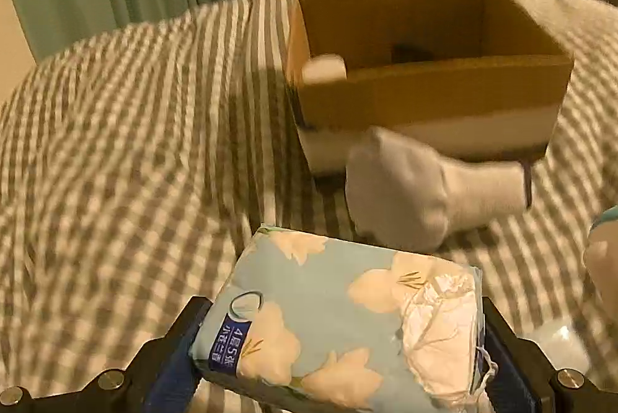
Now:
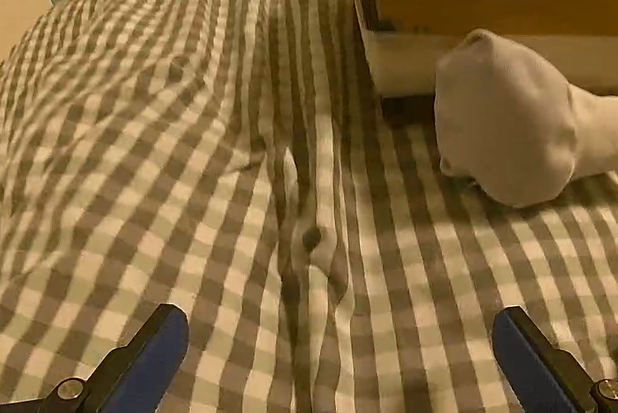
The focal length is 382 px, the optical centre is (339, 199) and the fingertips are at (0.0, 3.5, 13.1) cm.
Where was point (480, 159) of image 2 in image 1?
[377, 223]
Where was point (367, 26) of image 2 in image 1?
[298, 124]
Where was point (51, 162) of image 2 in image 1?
[77, 230]
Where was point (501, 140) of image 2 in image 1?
[390, 211]
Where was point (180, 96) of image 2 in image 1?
[165, 177]
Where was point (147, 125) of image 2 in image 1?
[145, 203]
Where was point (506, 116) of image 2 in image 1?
[391, 194]
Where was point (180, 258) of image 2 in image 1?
[178, 297]
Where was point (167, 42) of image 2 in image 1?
[149, 124]
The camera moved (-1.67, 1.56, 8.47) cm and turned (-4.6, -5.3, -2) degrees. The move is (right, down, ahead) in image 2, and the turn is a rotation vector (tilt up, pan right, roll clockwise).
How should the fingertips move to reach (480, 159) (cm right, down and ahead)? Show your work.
In image 1: (377, 223)
Lens distortion: too large to triangulate
Estimated depth ≈ 17.1 cm
Right of the camera ≈ 6.7 cm
Down from the camera ≈ -1.9 cm
From the fingertips = (right, down, depth) − fingertips = (6.7, -1.9, 17.1) − (0.0, 3.5, 13.1) = (6.7, -5.4, 4.0) cm
Is that point where the fingertips would close? no
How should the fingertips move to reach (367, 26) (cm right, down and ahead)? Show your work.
In image 1: (298, 124)
Lens distortion: too large to triangulate
Estimated depth ≈ 18.5 cm
Right of the camera ≈ 1.5 cm
Down from the camera ≈ -9.1 cm
From the fingertips = (right, down, depth) − fingertips = (1.5, -9.1, 18.5) − (0.0, 3.5, 13.1) = (1.5, -12.6, 5.4) cm
Is that point where the fingertips would close? no
